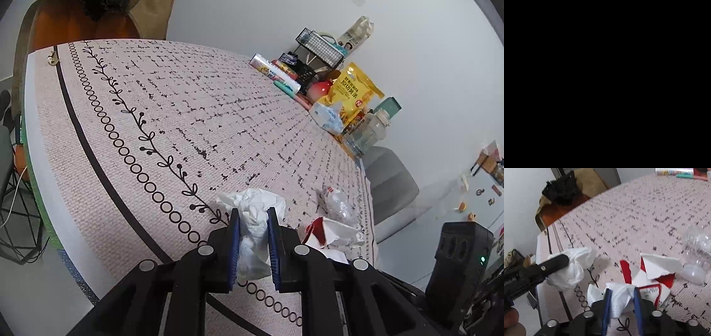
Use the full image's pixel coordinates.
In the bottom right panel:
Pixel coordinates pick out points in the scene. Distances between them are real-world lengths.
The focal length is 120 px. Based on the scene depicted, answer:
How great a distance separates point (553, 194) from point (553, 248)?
0.54 m

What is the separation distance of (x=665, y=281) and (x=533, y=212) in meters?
1.81

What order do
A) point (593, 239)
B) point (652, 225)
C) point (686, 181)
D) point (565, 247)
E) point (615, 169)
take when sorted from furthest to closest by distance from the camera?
point (615, 169), point (686, 181), point (565, 247), point (593, 239), point (652, 225)

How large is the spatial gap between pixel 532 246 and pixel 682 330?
2007mm

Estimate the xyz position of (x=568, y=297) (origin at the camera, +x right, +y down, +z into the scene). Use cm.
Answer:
(-6.7, 7.5, 18.7)

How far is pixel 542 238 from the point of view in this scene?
1.388 feet

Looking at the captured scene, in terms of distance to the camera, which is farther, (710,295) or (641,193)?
(641,193)

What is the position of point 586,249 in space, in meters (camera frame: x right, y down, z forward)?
(-0.031, -0.004, 0.178)

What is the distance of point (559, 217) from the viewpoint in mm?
792

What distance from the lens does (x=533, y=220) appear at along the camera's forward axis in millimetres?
1475

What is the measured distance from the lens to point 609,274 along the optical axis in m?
0.19

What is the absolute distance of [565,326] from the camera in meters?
0.07

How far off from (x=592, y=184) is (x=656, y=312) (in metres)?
0.79

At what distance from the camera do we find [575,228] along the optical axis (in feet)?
1.17

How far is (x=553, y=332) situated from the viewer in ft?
0.18

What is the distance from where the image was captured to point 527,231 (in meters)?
1.50

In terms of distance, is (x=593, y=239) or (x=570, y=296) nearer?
(x=570, y=296)
